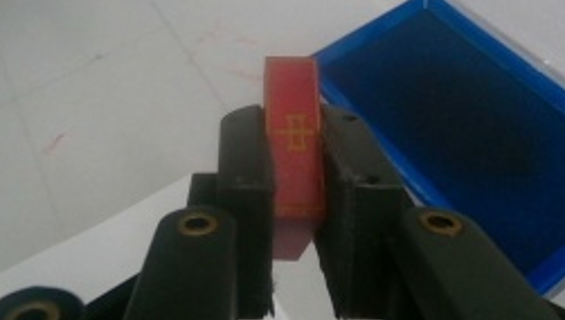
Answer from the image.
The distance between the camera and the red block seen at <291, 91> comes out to 10.2 cm.
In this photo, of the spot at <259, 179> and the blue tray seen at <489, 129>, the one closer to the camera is the spot at <259, 179>.
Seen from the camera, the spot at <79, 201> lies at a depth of 21.8 cm.
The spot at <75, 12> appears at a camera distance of 27.9 cm.
